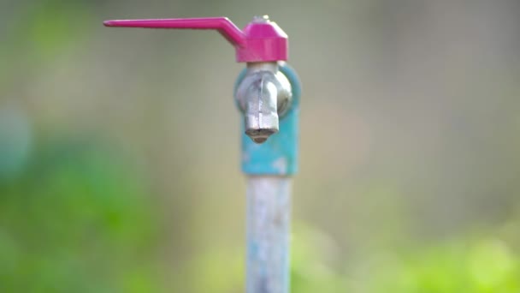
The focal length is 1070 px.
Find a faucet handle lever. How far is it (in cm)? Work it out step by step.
Pixel: (244, 41)
Opposite edges: (103, 22), (286, 44)
Size in the image = √((286 − 103)² + (44 − 22)²) = 184 px
Real size ≈ 9.0 cm
Depth = focal length × real size ÷ size in the image = 1070 × 9.0 ÷ 184 = 52.3 cm
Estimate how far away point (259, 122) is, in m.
0.479
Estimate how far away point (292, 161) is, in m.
0.562
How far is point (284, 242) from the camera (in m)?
0.561
